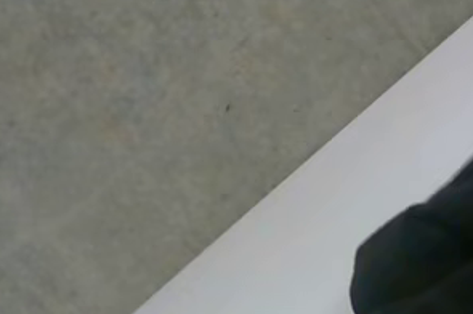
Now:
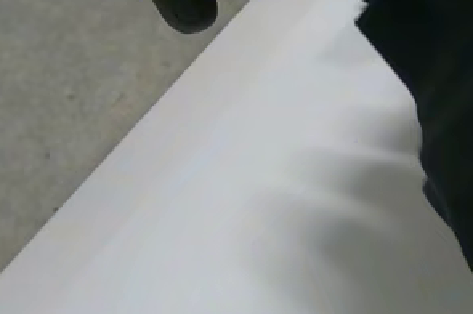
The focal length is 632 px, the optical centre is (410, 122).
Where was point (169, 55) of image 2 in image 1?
[365, 88]
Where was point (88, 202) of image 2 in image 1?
[298, 187]
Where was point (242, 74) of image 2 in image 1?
[417, 117]
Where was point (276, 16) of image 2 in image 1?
[447, 75]
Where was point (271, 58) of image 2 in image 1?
[439, 110]
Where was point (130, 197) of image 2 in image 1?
[328, 192]
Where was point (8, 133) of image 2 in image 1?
[255, 130]
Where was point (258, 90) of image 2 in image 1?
[427, 134]
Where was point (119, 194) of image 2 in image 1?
[320, 187]
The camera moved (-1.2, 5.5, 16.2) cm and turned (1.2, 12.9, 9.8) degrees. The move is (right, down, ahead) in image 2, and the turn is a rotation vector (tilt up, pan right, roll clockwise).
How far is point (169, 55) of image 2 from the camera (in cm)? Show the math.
Match in image 1: (365, 88)
Lens distortion: small
With the camera's turn undone = (365, 88) rotated by (-1.2, -12.9, -9.8) degrees = (214, 121)
Shift in y = 121 - 55 = 66 px
Pixels from centre = 121 - 122 = -1 px
Depth = (focal length * move down - pixels from centre * move ahead) / shift = (632 * 5.5 - (-1) * 16.2) / 66 = (3476 - (-16.2)) / 66 = 3492.2 / 66 = 52.9 cm
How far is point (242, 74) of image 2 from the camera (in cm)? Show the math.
Match in image 1: (417, 117)
Lens distortion: small
With the camera's turn undone = (417, 117) rotated by (-1.2, -12.9, -9.8) degrees = (273, 142)
Shift in y = 142 - 74 = 68 px
Pixels from centre = 142 - 122 = 20 px
Depth = (focal length * move down - pixels from centre * move ahead) / shift = (632 * 5.5 - 20 * 16.2) / 68 = (3476 - 324) / 68 = 3152 / 68 = 46.4 cm
